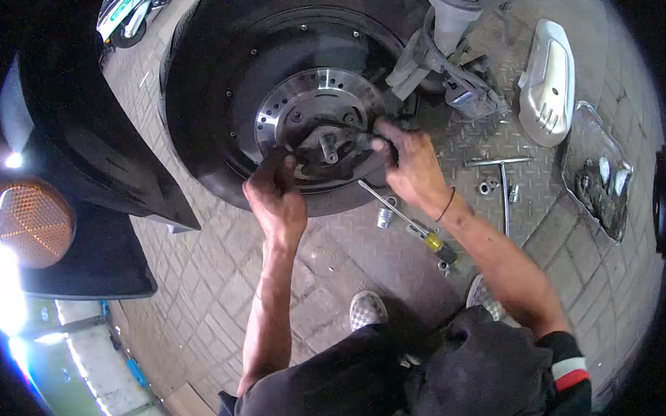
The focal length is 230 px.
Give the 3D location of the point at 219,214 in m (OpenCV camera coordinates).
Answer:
(-0.396, 0.026, 0.717)

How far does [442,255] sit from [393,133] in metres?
0.326

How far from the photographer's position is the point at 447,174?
1.513ft

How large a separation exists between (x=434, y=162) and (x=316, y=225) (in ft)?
1.260

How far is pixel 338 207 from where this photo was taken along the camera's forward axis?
18.14 inches

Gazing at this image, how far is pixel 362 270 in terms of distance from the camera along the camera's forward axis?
1.801ft

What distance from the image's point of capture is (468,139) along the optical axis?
43.7cm

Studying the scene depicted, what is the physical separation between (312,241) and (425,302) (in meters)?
0.334

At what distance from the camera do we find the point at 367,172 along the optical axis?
16.93 inches

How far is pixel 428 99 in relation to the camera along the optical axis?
30.7 cm

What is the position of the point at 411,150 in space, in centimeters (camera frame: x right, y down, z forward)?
(9.3, -6.8, 24.9)

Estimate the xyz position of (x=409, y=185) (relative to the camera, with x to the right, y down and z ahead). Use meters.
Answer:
(0.092, -0.026, 0.260)

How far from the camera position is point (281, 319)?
11.30 inches

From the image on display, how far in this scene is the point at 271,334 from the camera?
0.907 ft

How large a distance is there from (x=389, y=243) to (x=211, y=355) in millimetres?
1066

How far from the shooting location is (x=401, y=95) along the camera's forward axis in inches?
9.77

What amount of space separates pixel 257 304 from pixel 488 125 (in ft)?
1.952

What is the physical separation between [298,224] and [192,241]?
0.761 meters
